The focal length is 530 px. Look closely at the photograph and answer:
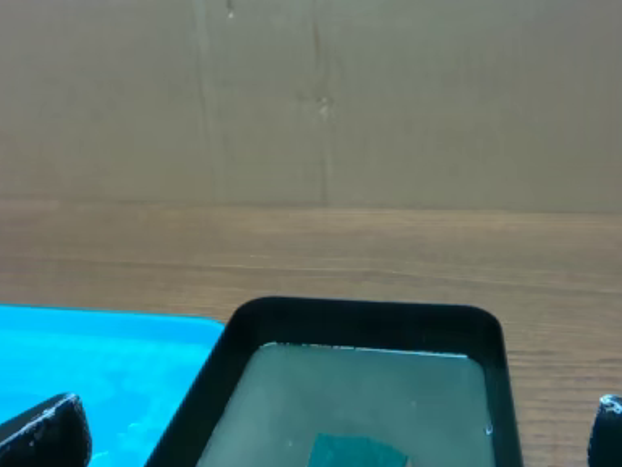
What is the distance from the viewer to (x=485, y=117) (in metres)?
0.564

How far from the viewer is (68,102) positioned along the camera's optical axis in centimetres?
68.5

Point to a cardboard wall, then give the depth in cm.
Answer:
(341, 73), 58.4 cm

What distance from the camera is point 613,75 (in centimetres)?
51.6

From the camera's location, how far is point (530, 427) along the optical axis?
0.316m

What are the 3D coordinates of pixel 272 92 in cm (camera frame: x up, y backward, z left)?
(16.4, -61.3, 4.4)

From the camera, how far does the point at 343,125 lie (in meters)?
0.607

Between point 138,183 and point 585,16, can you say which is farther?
point 138,183

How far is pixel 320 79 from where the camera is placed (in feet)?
1.943

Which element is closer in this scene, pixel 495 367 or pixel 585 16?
pixel 495 367

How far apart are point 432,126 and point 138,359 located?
38.6cm

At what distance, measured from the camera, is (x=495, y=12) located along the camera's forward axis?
0.519 meters

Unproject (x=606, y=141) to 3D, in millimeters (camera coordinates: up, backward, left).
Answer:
(99, -543, -317)

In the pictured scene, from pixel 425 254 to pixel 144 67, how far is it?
1.320 feet

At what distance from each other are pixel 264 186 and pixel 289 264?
0.547 feet

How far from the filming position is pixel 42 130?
0.712 metres

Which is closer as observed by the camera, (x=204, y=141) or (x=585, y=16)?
(x=585, y=16)

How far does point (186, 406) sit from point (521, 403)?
0.692 ft
